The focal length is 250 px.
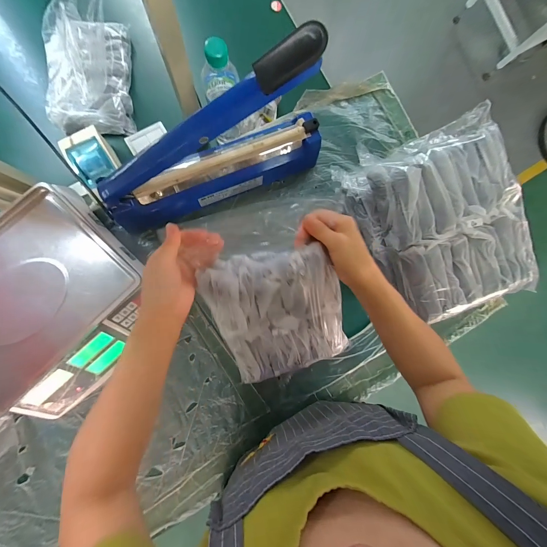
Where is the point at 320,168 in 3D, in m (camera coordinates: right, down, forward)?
(0.101, -0.225, 0.542)

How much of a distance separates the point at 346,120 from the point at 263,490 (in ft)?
2.05

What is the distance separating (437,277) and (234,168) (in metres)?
0.38

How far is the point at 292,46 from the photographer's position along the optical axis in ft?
0.88

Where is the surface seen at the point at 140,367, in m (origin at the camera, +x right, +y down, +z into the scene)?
(-0.142, 0.101, 0.271)

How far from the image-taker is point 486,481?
0.19m

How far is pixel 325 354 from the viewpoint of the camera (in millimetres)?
445

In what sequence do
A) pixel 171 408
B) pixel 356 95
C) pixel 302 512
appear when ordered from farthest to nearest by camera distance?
pixel 356 95
pixel 171 408
pixel 302 512

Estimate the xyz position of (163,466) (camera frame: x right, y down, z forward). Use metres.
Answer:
(-0.209, 0.365, 0.480)

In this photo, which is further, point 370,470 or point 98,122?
point 98,122

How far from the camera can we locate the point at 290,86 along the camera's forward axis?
298 mm

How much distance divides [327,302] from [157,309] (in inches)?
9.62

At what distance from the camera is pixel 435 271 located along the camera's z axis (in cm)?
36.8

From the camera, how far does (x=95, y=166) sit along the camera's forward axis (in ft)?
1.58

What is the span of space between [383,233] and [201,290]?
0.30 m

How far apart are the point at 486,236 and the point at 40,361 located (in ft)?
2.19

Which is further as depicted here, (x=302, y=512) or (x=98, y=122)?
(x=98, y=122)

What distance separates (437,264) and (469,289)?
0.06 metres

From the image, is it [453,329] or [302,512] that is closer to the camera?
[302,512]

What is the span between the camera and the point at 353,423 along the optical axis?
0.28 meters

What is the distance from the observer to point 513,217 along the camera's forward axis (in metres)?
0.38

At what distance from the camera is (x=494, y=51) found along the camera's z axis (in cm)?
170.2

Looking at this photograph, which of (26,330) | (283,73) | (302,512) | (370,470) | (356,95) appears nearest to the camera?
(302,512)
